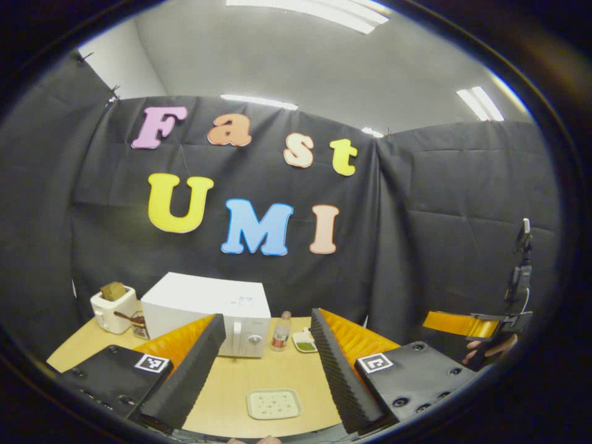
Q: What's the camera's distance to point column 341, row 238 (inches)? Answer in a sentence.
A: Point column 341, row 238 appears at a camera distance of 49.3 inches.
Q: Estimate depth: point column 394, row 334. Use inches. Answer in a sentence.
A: Relative to the camera, point column 394, row 334 sits at a depth of 32.9 inches.
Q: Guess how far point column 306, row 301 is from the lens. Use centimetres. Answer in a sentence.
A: Point column 306, row 301 appears at a camera distance of 115.2 centimetres.
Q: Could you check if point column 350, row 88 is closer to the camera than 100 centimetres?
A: no
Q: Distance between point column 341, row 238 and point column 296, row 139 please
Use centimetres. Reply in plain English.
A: Straight-line distance, point column 341, row 238 to point column 296, row 139: 77.2 centimetres.
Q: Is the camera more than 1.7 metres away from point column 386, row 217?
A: no
